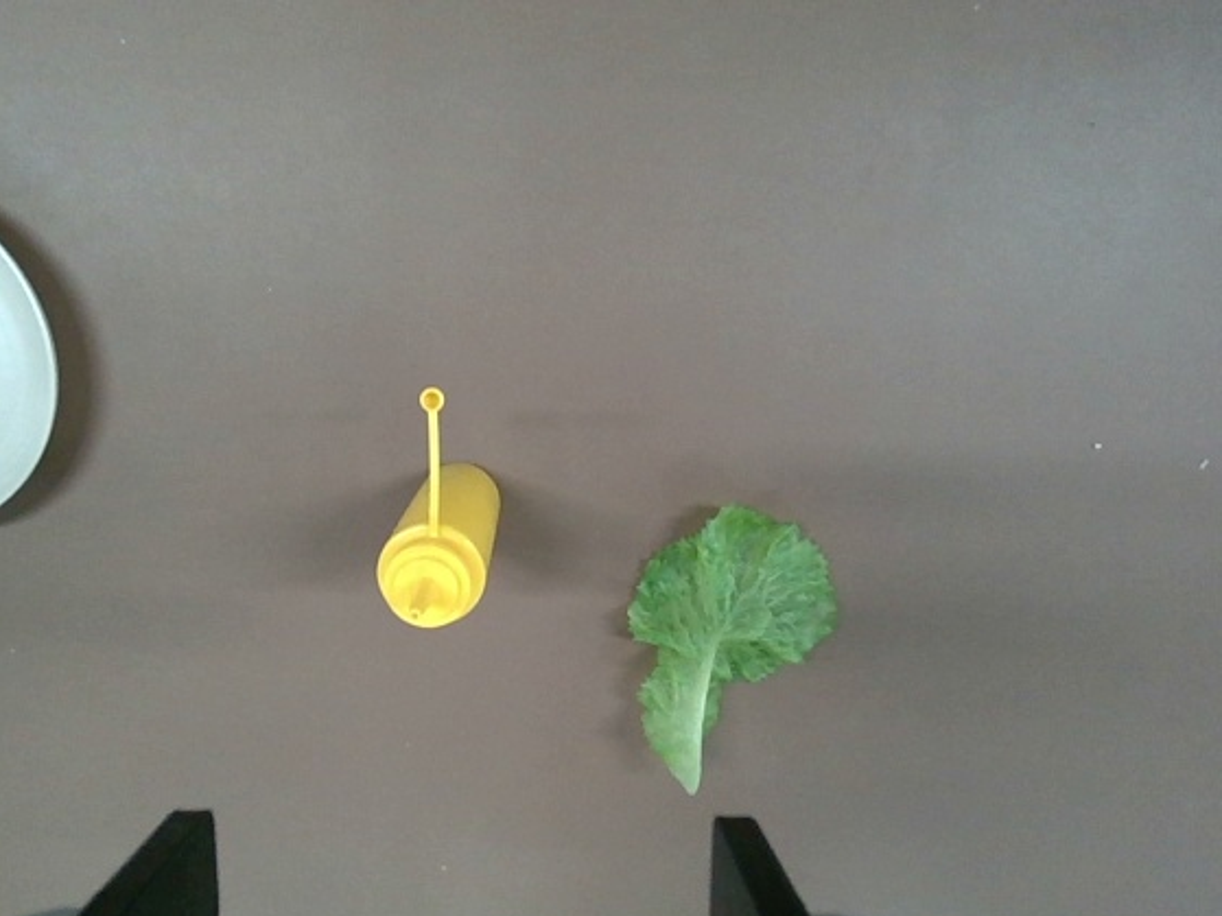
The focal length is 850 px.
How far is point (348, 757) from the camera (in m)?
0.553
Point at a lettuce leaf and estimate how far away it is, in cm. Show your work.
Pixel: (733, 602)
Edge pixels: (643, 710), (796, 530)
Size in pixels = √((796 − 643)² + (710 − 530)²) = 236 px
True size ≈ 14.2 cm
Distance = focal length × true size ÷ size in pixels = 850 × 14.2 ÷ 236 = 51.1 cm
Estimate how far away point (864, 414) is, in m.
0.488
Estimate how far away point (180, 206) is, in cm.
46.0
